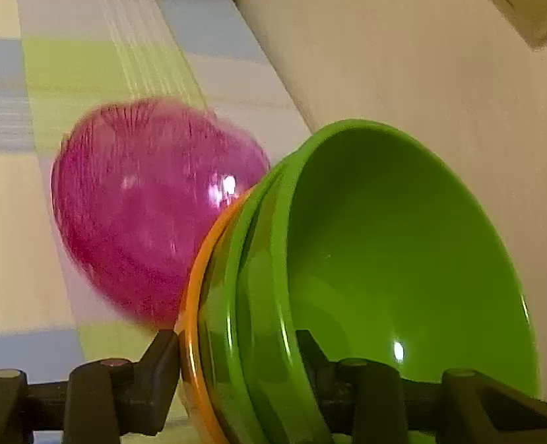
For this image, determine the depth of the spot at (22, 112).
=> 14.2 inches
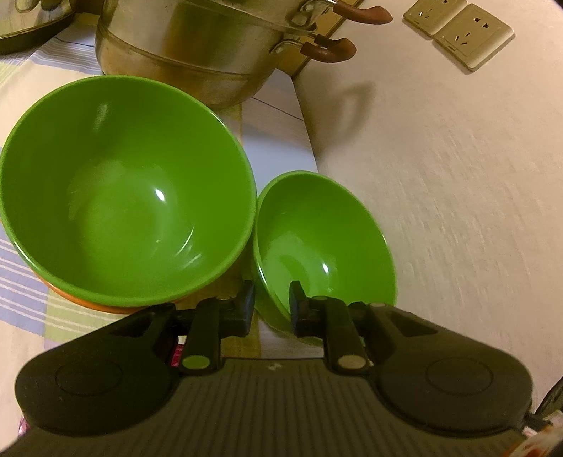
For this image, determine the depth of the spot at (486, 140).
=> 7.5 inches
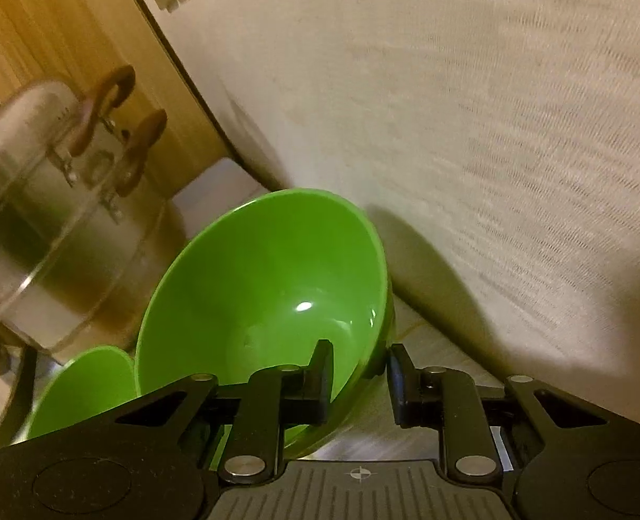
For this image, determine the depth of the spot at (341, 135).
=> 8.3 inches
